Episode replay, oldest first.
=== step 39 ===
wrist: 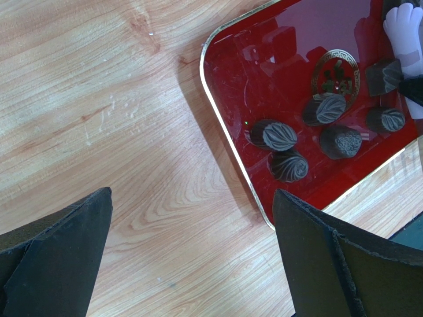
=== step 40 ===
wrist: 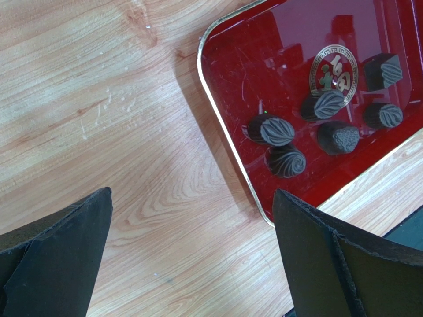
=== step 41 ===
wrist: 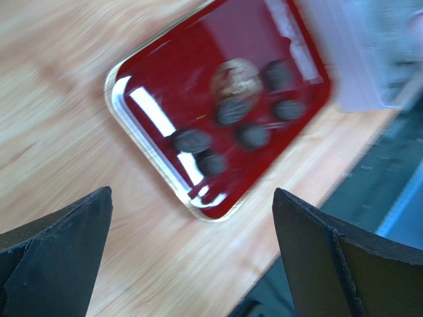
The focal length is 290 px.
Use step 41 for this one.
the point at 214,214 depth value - 27.9 cm.
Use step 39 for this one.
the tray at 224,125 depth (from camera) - 20.0 cm.
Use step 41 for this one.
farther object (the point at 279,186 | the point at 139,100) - The point at 279,186.
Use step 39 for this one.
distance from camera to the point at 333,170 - 26.8 cm.
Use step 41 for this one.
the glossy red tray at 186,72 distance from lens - 26.8 cm.
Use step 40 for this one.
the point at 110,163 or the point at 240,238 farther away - The point at 240,238.
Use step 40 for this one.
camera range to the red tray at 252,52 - 21.6 cm.
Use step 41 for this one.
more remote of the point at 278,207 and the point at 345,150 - The point at 345,150.
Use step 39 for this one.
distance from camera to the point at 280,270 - 26.6 cm.
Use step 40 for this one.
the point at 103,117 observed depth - 18.1 cm.
